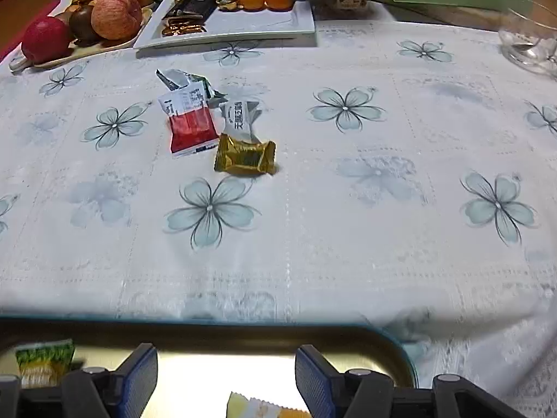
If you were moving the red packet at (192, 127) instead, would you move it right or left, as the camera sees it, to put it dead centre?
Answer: Right
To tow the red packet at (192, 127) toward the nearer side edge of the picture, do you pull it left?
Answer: Yes
